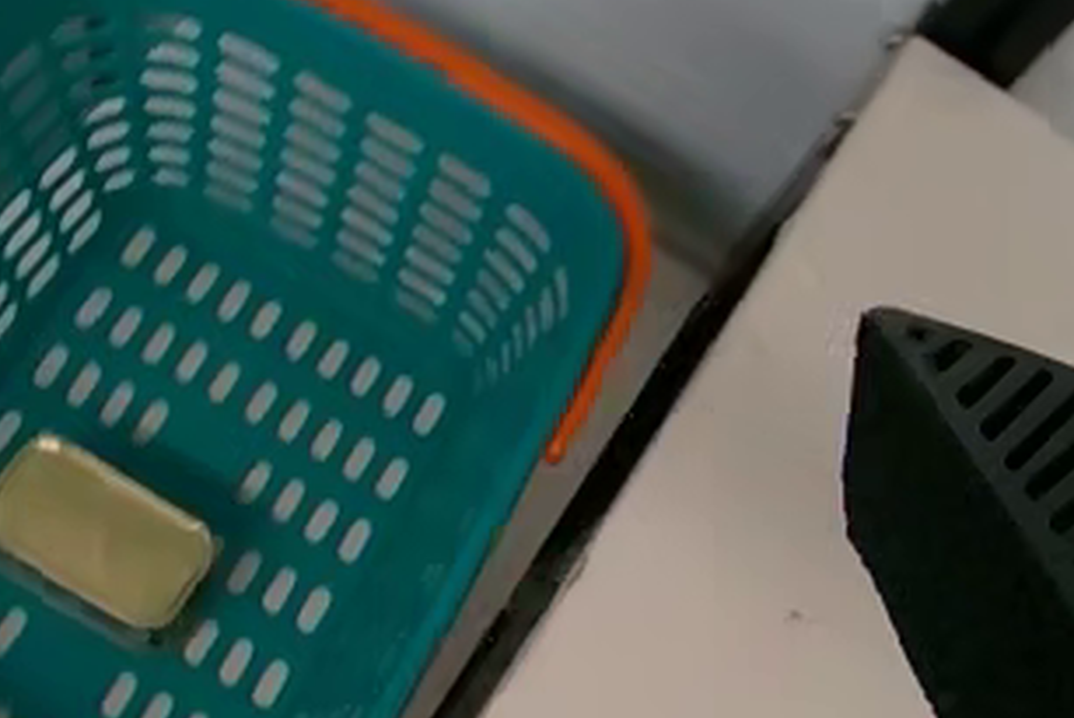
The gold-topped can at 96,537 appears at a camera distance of 56.0cm.
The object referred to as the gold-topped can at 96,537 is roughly 9.4cm long.
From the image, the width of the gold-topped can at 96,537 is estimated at 5.3cm.
